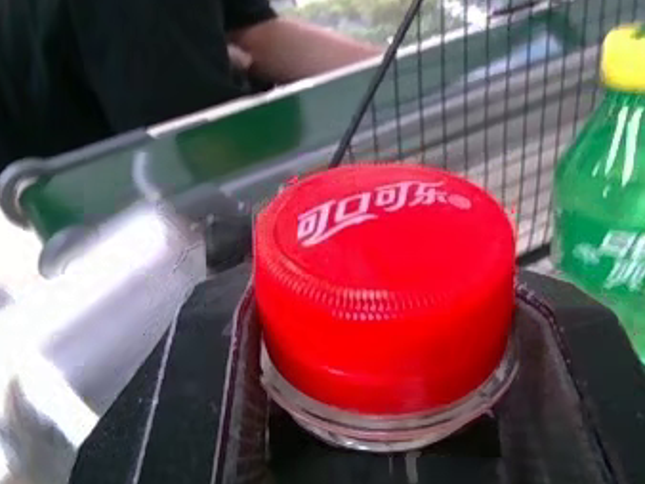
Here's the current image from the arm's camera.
**Camera distance of the surface at (x=495, y=343)? Roughly is fine.**
0.08 metres.

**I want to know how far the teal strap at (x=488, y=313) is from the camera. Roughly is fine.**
Not visible.

**The surface at (x=145, y=303) — depth? Roughly is fine.**
0.12 metres.

